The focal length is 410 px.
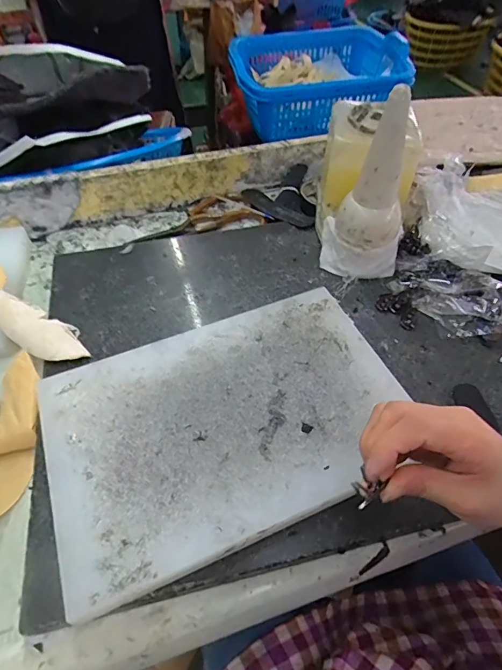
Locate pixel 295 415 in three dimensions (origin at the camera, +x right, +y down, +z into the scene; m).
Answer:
(0.037, 0.068, 0.347)

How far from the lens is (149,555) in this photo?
28.1cm

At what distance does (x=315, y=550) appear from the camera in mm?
312

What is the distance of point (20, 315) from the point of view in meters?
0.433

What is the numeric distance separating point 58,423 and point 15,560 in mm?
109

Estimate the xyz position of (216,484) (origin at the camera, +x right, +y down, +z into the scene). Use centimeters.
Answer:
(-2.6, 11.3, 31.2)

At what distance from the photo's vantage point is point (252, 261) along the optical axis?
511 mm

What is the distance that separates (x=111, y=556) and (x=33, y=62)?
959mm

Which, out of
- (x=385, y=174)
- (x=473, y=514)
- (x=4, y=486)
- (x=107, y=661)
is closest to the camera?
(x=473, y=514)

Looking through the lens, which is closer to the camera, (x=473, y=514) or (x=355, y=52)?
(x=473, y=514)

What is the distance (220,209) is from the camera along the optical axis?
2.045 feet

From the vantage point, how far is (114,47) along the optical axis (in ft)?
4.051

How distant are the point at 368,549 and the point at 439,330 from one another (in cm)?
23.5

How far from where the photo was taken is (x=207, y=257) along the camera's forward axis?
512 millimetres

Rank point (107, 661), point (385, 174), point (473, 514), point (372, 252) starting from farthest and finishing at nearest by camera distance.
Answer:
point (372, 252) > point (385, 174) > point (107, 661) > point (473, 514)

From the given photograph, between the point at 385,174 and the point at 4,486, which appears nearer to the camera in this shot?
the point at 4,486

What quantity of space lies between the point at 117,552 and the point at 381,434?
0.641ft

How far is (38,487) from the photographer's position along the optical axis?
1.091ft

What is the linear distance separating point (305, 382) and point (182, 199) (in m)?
0.392

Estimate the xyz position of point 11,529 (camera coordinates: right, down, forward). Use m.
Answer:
(-0.197, 0.159, 0.338)

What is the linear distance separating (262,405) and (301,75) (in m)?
1.282

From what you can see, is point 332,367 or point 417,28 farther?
point 417,28

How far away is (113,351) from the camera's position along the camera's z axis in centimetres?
42.4
